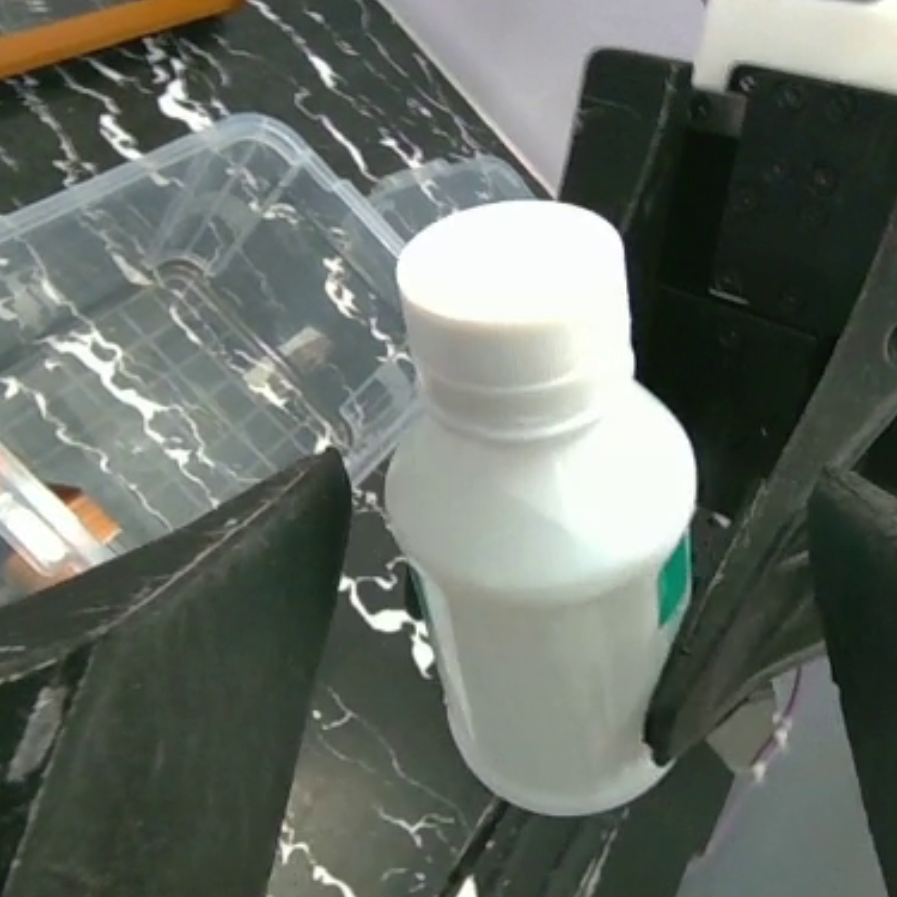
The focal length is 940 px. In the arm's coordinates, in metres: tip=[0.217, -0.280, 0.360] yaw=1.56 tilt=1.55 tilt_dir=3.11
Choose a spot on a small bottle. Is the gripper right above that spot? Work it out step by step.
Small bottle: pixel (539, 498)
Going straight down, the gripper lands at: (21, 839)
Error right in the image ≈ -0.019 m, ignoring height (the point only appears right of the landing spot because of the viewpoint)
Error up in the image ≈ -0.018 m, ignoring height (the point only appears above the landing spot because of the viewpoint)
Image right, in the arm's axes = (cos(yaw), sin(yaw)) = (cos(1.56), sin(1.56)) = (0.011, 1.000)
Image up, in the arm's axes = (-sin(yaw), cos(yaw)) = (-1.000, 0.011)
Move = error right · image right + error up · image up = -0.019 · (0.011, 1.000) + (-0.018) · (-1.000, 0.011) = (0.018, -0.019) m
New position = tip + move = (0.217, -0.280) + (0.018, -0.019) = (0.235, -0.299) m
Length of the move = √(0.018² + (-0.019)²) = 0.026 m
Lined up (within 0.02 m)? 0.026 ≥ 0.02, so no
